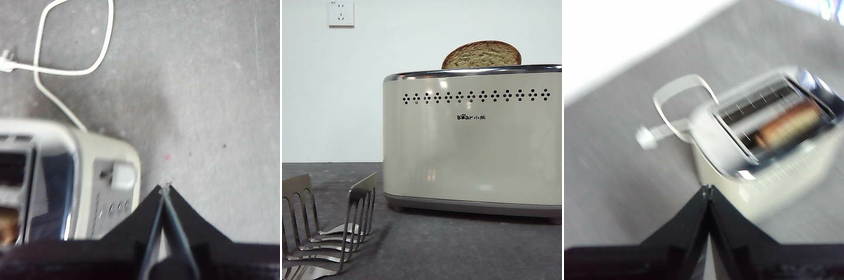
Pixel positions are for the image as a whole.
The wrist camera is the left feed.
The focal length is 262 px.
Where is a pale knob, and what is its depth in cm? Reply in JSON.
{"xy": [121, 175], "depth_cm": 30.1}
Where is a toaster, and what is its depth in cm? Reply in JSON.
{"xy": [58, 181], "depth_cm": 25.1}
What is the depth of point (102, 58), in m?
0.464
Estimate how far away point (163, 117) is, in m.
0.422
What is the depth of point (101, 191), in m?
0.289
